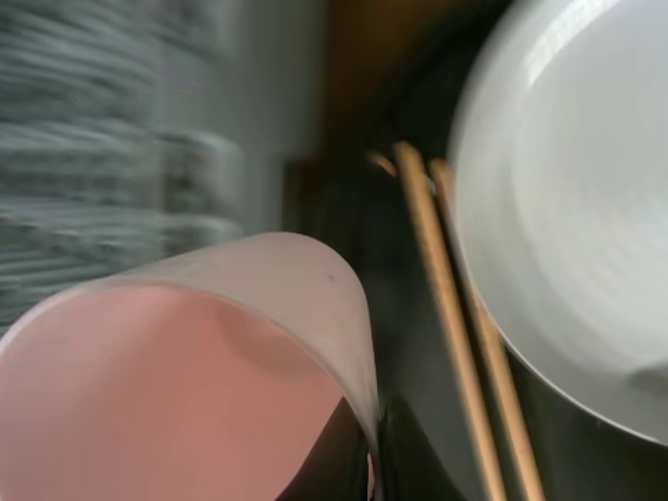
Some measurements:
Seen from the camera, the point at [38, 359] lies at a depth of 0.100 m.
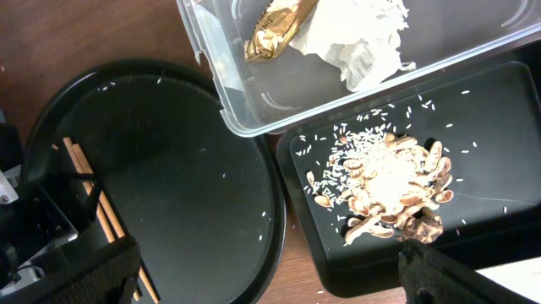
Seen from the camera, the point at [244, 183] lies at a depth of 0.330 m.
